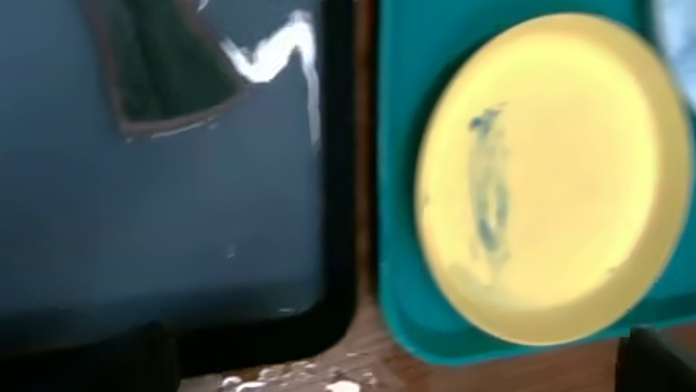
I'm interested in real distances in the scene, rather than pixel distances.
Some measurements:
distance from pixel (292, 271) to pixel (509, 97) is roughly 150 millimetres
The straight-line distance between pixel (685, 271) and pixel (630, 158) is 100 millimetres.
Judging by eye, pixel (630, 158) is 313 millimetres from the camera.
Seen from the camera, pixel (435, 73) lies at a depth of 271 millimetres.
